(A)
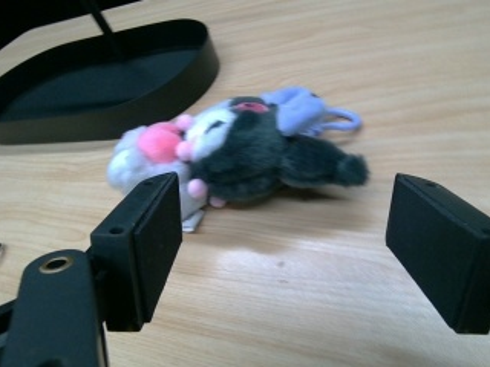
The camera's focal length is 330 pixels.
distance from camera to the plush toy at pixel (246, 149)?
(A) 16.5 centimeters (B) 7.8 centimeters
(A)
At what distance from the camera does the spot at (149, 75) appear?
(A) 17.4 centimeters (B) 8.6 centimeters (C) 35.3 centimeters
(C)
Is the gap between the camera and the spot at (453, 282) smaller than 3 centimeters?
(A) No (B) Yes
(A)
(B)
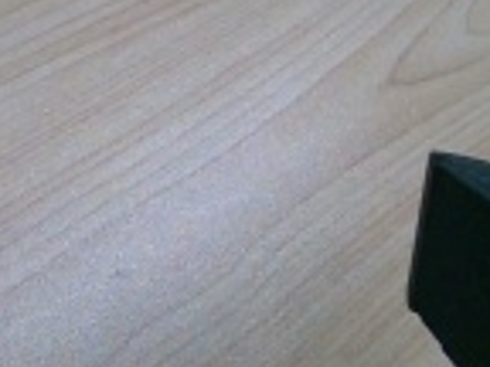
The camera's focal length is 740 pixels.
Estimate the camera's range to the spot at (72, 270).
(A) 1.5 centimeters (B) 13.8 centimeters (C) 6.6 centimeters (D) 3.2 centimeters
(B)
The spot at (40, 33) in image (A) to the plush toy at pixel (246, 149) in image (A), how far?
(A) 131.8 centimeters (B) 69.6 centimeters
(B)
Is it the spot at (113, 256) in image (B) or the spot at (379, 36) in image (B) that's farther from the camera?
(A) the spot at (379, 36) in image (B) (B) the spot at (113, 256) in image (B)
(A)
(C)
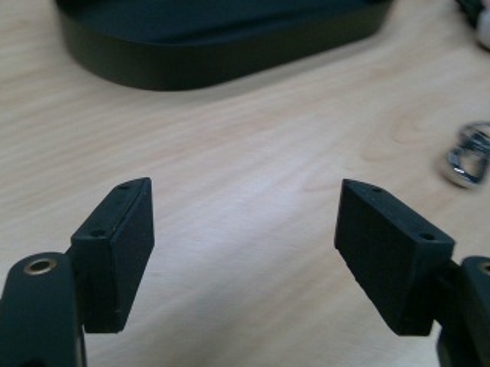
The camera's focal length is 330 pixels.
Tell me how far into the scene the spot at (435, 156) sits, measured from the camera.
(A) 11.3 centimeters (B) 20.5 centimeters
(B)
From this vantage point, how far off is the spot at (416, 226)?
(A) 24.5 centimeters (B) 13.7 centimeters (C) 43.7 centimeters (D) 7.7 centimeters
(D)
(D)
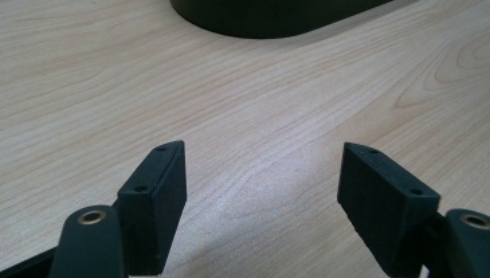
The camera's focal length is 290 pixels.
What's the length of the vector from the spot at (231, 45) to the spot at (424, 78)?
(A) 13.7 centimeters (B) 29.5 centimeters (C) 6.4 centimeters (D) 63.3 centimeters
(A)
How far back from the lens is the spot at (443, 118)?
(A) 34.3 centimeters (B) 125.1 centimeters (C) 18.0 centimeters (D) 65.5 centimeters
(C)
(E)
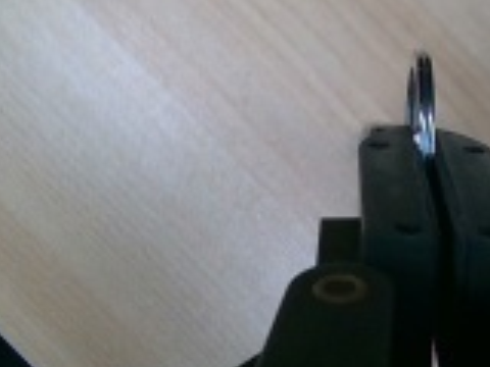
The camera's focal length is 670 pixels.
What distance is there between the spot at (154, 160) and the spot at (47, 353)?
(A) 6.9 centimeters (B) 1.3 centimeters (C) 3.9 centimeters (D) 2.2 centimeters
(A)
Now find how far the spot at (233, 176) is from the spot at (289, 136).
2.0 centimeters
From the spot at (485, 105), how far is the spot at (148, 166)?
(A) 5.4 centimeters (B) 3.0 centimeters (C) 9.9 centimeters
(C)
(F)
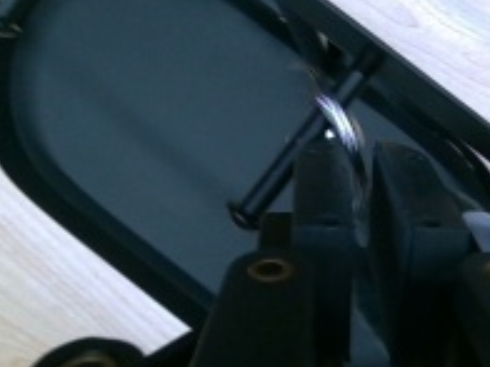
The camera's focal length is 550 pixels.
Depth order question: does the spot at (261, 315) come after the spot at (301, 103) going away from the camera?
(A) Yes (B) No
(B)
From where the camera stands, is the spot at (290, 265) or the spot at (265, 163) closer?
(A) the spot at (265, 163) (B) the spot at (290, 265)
(B)
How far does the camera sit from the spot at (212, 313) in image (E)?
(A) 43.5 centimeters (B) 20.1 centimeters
(B)
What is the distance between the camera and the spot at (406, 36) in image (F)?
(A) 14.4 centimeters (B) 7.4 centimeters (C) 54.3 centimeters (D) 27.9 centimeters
(D)
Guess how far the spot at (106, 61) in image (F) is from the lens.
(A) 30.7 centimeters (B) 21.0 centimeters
(A)
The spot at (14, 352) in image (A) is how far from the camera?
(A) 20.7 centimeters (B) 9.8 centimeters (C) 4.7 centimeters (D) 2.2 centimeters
(C)
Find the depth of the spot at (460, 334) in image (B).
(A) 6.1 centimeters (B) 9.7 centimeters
(B)
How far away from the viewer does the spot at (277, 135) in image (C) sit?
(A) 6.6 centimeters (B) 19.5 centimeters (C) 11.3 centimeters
(B)
